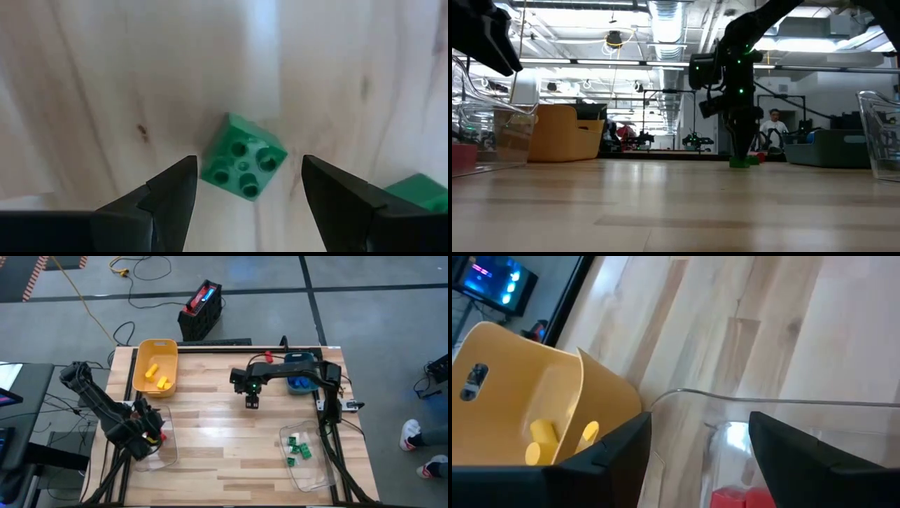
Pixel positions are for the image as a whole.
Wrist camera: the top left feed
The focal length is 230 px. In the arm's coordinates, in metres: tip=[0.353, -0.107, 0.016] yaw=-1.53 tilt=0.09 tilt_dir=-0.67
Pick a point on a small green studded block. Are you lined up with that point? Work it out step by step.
Small green studded block: pixel (243, 167)
Spot straight below the gripper: (248, 165)
Offset right in the picture ≈ -0.003 m
Offset up in the picture ≈ -0.002 m
Picture right, in the arm's axes = (cos(yaw), sin(yaw)) = (cos(-1.53), sin(-1.53)) = (0.041, -0.999)
Picture up, in the arm's axes = (-sin(yaw), cos(yaw)) = (0.999, 0.041)
Move = offset right * picture right + offset up * picture up = -0.003 * (0.041, -0.999) + (-0.002) * (0.999, 0.041) = (-0.002, 0.003) m
Goal = tip + move = (0.353, -0.107) + (-0.002, 0.003) = (0.351, -0.104) m
Distance to move = sqrt((-0.002)^2 + 0.003^2) = 0.004 m
Lined up (within 0.02 m)? 0.004 < 0.02, so yes
